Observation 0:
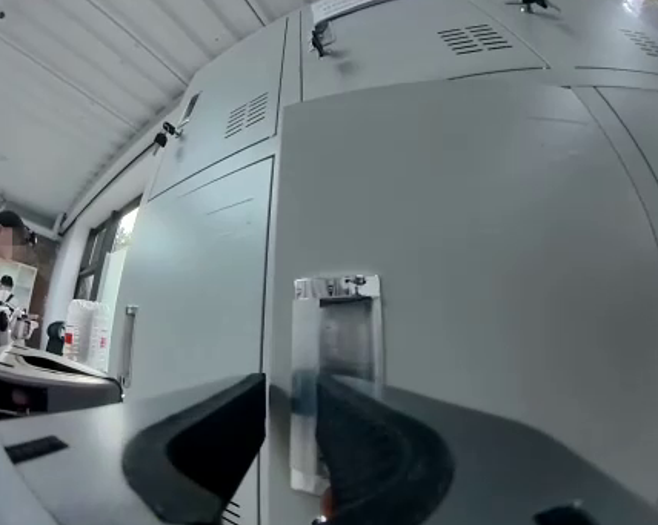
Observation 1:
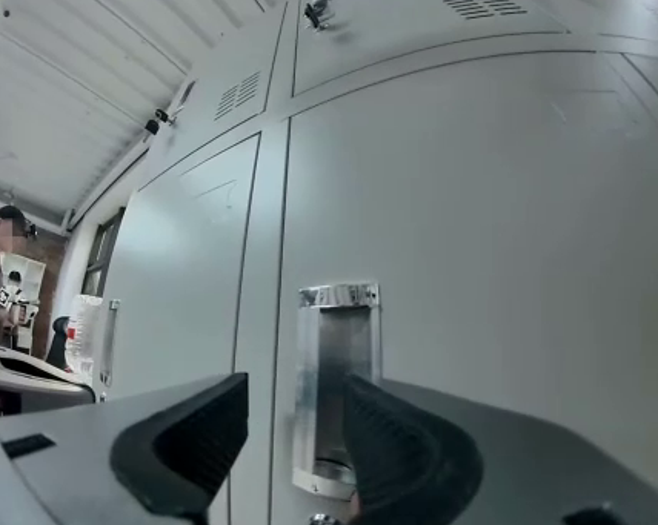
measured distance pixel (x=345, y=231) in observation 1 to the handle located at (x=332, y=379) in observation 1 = 7.8 cm
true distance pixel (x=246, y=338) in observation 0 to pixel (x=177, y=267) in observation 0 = 12.8 cm
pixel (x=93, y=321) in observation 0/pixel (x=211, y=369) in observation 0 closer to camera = Pixel (x=211, y=369) in observation 0
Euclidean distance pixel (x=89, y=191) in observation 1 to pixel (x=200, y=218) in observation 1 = 327.3 cm
